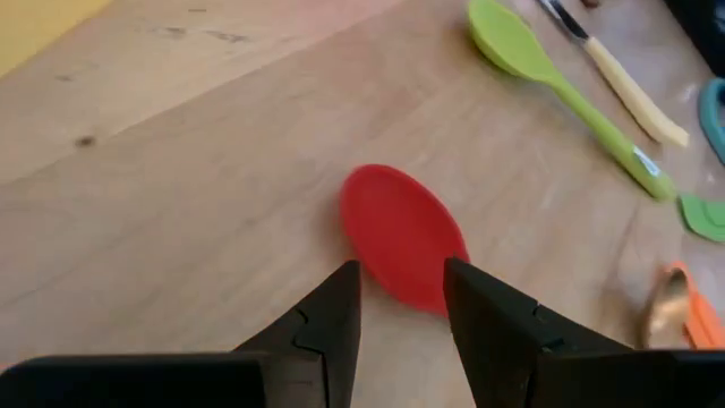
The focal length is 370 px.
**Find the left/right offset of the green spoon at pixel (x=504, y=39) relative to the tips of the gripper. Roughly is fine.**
66 mm to the right.

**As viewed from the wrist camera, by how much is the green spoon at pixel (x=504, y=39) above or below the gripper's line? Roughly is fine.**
74 mm up.

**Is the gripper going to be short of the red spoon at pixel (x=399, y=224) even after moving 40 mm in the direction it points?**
No.

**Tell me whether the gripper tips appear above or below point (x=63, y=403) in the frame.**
Above.

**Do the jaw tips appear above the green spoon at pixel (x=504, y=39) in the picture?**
No.

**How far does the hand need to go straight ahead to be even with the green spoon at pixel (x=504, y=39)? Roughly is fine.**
Approx. 125 mm.

